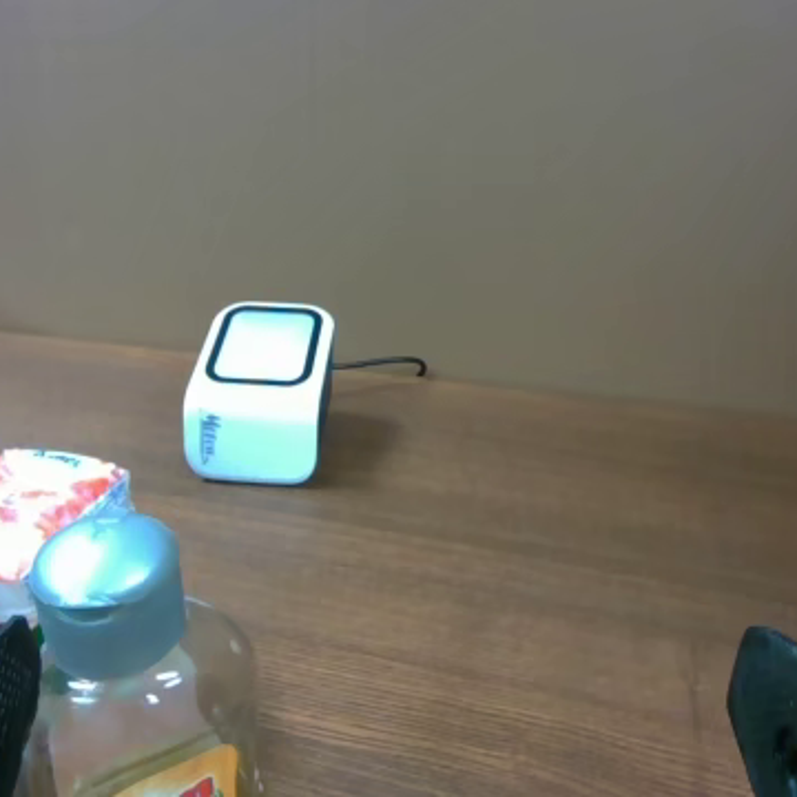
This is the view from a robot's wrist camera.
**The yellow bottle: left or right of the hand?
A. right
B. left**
B

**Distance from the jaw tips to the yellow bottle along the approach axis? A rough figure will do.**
5 cm

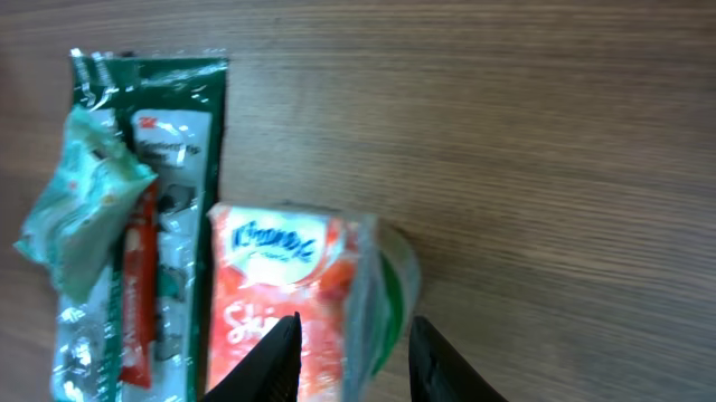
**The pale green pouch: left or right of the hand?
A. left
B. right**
A

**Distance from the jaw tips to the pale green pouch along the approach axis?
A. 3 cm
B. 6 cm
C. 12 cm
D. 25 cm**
C

